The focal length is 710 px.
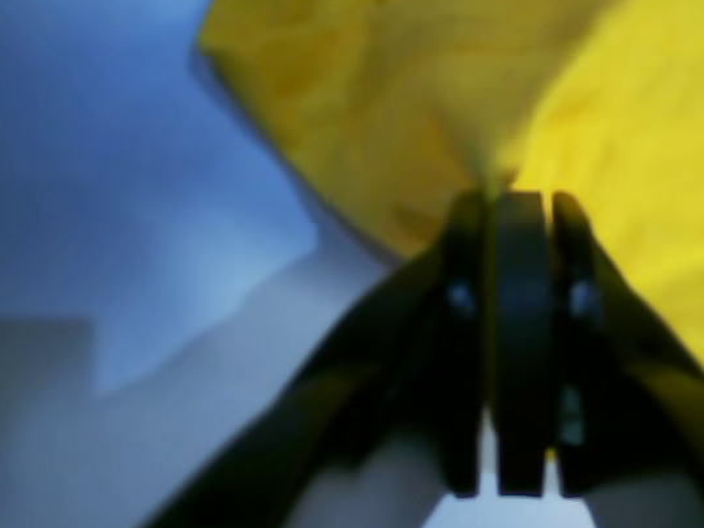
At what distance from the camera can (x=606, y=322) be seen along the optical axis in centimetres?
8.5

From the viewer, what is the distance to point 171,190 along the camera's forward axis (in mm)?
166

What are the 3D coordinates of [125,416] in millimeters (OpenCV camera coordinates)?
(-47, 33, 167)

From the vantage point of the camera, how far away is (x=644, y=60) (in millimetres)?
159

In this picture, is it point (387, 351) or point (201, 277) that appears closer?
point (387, 351)

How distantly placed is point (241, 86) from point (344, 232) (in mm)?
38

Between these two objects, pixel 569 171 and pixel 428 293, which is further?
pixel 569 171

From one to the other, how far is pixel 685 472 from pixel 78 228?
0.460ft

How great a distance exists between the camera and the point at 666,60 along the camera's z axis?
15.8 centimetres

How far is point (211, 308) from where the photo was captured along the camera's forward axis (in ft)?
0.54

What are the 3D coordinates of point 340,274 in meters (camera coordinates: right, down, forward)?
(-0.002, 0.002, 0.164)

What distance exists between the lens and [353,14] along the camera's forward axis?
6.31 inches

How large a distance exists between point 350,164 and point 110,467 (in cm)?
8.4

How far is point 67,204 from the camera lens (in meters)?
0.17

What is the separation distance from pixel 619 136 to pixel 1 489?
15.7 cm

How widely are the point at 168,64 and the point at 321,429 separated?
116mm

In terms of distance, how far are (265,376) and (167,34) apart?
7.7cm

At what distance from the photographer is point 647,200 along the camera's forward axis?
159 millimetres

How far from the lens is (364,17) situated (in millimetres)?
159

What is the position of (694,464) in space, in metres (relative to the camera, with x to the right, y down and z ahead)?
(0.033, 0.019, 0.062)

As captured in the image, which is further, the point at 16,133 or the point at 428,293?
the point at 16,133
